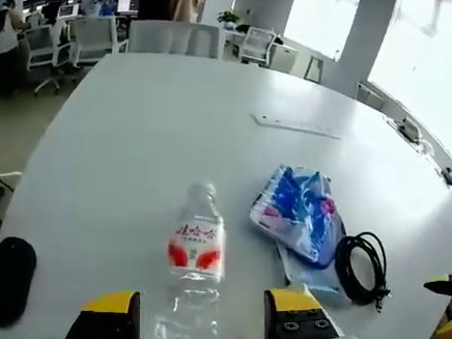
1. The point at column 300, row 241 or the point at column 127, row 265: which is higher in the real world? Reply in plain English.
Of the point at column 300, row 241 and the point at column 127, row 265, the point at column 300, row 241 is higher.
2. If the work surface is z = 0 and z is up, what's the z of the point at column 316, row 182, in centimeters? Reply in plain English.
The point at column 316, row 182 is 3.9 centimetres above the work surface.
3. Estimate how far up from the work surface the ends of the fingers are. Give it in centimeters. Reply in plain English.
To bring its tips level with the work surface, the hand must descend 8.5 centimetres.
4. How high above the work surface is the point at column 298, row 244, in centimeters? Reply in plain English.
Measured up from the work surface, the point at column 298, row 244 is at 3.0 centimetres.
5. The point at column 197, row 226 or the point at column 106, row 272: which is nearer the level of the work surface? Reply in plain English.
Of the point at column 197, row 226 and the point at column 106, row 272, the point at column 106, row 272 is lower.
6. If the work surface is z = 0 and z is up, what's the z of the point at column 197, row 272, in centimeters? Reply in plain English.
Relative to the work surface, the height of the point at column 197, row 272 is 5.1 centimetres.
